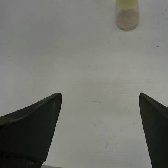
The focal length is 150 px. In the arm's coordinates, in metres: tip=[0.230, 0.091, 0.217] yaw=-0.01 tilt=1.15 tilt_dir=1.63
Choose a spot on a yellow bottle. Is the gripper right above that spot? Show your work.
Yellow bottle: pixel (126, 10)
Where the gripper would land: (118, 109)
Offset right in the picture ~ 0.031 m
Offset up in the picture ~ 0.213 m
Picture right, in the arm's axes = (cos(yaw), sin(yaw)) = (cos(-0.01), sin(-0.01)) = (1.000, -0.010)
Picture up, in the arm's axes = (-sin(yaw), cos(yaw)) = (0.010, 1.000)
Move = offset right * picture right + offset up * picture up = 0.031 * (1.000, -0.010) + 0.213 * (0.010, 1.000) = (0.033, 0.213) m
New position = tip + move = (0.230, 0.091) + (0.033, 0.213) = (0.263, 0.304) m
Distance to move = sqrt(0.033**2 + 0.213**2) = 0.216 m
Lined up (within 0.02 m)? 0.216 >= 0.02, so no
